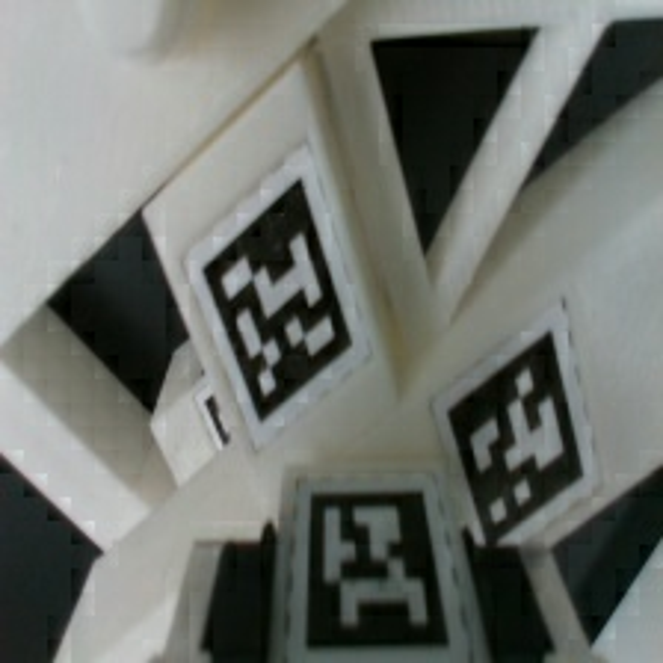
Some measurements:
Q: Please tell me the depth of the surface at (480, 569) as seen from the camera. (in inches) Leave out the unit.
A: 2.8
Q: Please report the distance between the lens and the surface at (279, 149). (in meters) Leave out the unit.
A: 0.077
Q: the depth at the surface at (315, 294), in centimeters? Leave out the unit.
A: 8.3
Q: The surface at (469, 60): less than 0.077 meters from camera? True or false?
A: False
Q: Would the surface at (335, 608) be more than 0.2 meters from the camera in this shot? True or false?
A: False
